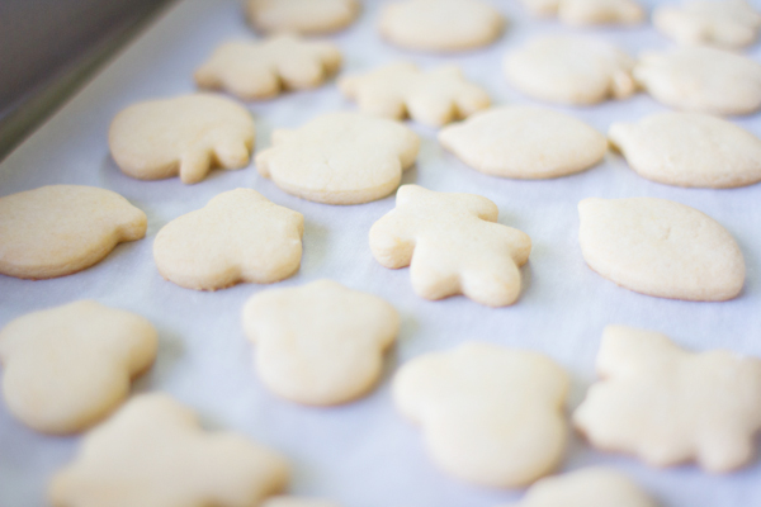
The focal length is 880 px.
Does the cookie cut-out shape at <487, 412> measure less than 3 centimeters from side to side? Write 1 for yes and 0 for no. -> 0
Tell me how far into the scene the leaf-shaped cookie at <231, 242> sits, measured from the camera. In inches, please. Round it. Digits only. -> 11
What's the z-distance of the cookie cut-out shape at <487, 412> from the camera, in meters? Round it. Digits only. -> 0.24
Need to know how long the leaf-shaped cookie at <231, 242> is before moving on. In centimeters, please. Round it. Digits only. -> 5
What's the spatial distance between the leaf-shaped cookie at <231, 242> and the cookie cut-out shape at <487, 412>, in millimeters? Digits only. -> 102
